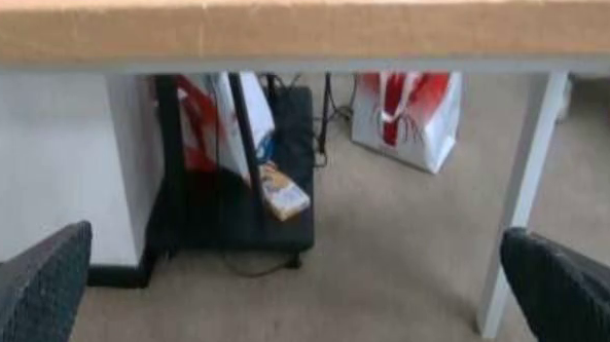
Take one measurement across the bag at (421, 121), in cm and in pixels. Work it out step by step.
True size: about 32.1 cm
Edge pixels: (353, 116), (458, 124)
Apparent size = sqrt((458 - 353)^2 + (124 - 116)^2) = 105 px
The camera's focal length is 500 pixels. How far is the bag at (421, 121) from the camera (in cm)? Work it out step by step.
Depth = focal length * true size / apparent size = 500 * 32.1 / 105 = 152.9 cm
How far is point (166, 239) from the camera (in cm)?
122.1
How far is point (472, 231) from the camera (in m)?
1.32
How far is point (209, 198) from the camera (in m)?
1.32
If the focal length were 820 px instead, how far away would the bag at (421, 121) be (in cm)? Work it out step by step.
Depth = focal length * true size / apparent size = 820 * 32.1 / 105 = 250.7 cm
